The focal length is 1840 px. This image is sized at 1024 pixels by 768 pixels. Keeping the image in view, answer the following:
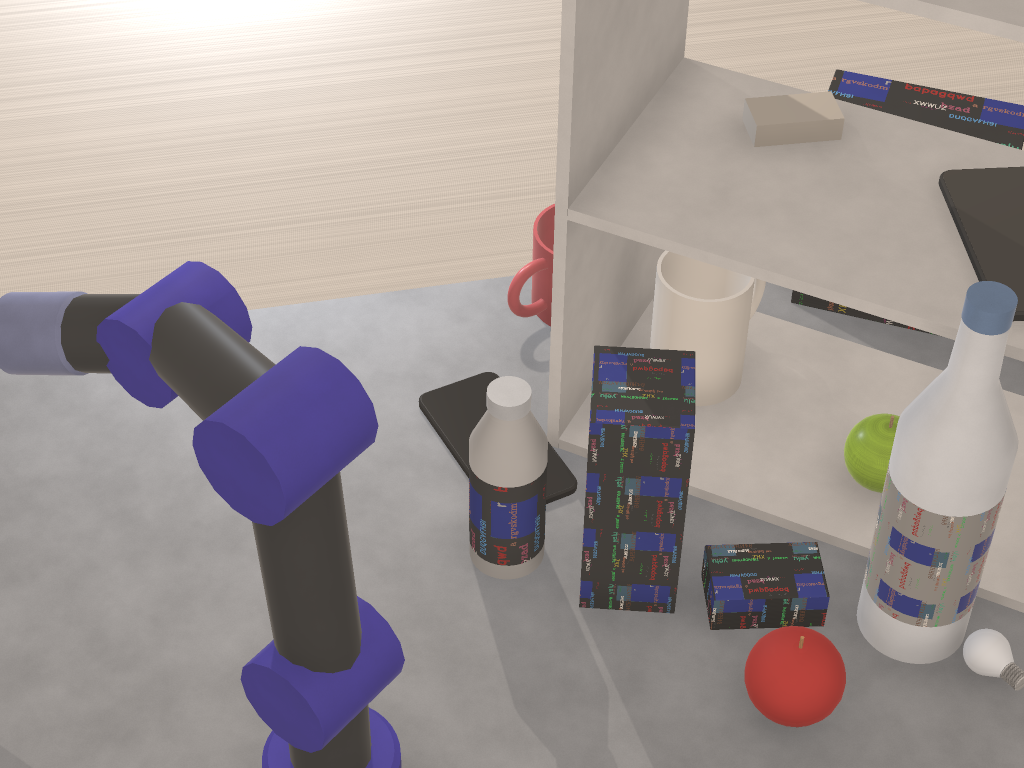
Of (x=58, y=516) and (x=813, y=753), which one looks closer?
(x=813, y=753)

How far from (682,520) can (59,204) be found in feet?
2.766

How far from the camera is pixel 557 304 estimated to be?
4.334 feet

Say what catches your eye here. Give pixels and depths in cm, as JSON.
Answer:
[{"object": "block", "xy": [793, 119], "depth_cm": 130.7}]

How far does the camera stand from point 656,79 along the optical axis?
1351 millimetres

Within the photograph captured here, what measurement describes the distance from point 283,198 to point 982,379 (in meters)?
0.922

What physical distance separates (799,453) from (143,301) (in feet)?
1.721

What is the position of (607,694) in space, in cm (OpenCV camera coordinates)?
(6.5, 21.1, 124.9)

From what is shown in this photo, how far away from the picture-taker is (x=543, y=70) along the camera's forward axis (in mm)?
1819

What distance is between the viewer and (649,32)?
1.301 m

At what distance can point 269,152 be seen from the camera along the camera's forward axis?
1.816 meters

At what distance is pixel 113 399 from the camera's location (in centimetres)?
145.3

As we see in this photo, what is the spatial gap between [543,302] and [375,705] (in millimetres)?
408

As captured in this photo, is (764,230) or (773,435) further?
(773,435)

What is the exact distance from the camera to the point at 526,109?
1847 mm

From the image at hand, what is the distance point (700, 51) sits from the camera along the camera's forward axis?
1.844 m

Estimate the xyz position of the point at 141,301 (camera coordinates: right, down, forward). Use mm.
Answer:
(-234, -52, 1160)
